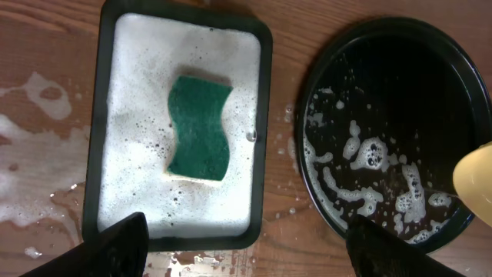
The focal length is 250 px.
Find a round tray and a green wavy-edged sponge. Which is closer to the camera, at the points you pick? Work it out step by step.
Round tray: pixel (400, 85), depth ≈ 38.8 cm
Green wavy-edged sponge: pixel (200, 127), depth ≈ 28.5 cm
Comparison: 28.5 < 38.8
Closer: green wavy-edged sponge
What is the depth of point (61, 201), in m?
0.28
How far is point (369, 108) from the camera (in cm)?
37.3
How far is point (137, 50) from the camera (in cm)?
28.9
